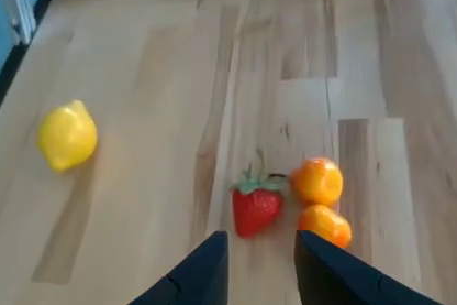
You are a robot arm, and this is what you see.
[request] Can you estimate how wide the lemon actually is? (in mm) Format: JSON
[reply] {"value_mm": 45}
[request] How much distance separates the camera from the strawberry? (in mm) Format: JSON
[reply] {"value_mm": 215}
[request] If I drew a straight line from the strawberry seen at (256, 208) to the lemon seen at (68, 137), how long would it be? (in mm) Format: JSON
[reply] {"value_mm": 153}
